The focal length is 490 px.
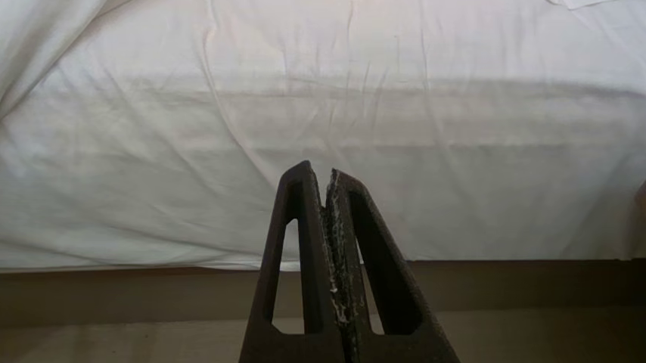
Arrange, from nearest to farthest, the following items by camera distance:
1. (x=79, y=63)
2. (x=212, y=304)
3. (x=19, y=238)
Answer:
(x=79, y=63) → (x=19, y=238) → (x=212, y=304)

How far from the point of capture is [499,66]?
15.96 inches

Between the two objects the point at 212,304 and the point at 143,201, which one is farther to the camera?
the point at 212,304

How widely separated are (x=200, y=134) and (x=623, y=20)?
36.6cm

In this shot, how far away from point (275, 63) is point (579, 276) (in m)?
0.663

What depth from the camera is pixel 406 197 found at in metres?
0.462

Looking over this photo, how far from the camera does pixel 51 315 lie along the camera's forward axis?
777mm

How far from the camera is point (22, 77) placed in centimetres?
37.3

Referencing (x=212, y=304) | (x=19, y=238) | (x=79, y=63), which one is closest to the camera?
(x=79, y=63)

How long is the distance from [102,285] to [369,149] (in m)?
0.525

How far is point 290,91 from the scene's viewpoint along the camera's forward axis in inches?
15.57

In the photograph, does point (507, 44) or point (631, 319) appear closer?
point (507, 44)

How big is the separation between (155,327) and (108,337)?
0.079m

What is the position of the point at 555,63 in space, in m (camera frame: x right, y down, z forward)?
(0.185, -0.094, 0.410)

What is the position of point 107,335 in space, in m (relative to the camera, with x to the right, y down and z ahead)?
(-0.365, 0.261, 0.793)

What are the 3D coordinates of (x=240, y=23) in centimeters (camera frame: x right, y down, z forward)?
(-6.9, -13.0, 40.8)

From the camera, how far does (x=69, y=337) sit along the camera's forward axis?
787 mm

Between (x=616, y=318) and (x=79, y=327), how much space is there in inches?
36.49

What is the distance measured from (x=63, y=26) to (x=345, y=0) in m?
0.227

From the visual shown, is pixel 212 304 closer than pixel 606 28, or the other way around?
pixel 606 28

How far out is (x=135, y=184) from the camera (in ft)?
1.420

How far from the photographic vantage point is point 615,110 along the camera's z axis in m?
0.425

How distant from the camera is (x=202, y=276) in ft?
2.582
